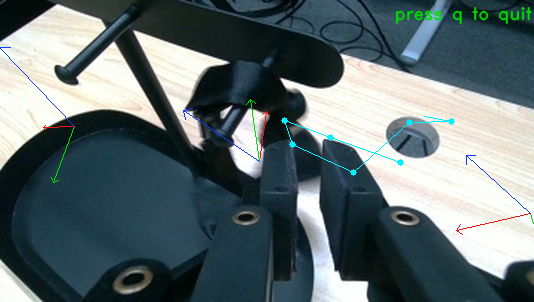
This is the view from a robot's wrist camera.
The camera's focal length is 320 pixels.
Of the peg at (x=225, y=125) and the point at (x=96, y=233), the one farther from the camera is the point at (x=96, y=233).
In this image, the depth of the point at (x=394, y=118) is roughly 321 millimetres.
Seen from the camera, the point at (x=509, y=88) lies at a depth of 1168 millimetres.
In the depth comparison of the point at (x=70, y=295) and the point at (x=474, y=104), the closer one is the point at (x=70, y=295).
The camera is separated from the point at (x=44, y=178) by 319 millimetres.
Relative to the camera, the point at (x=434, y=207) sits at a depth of 263 millimetres.
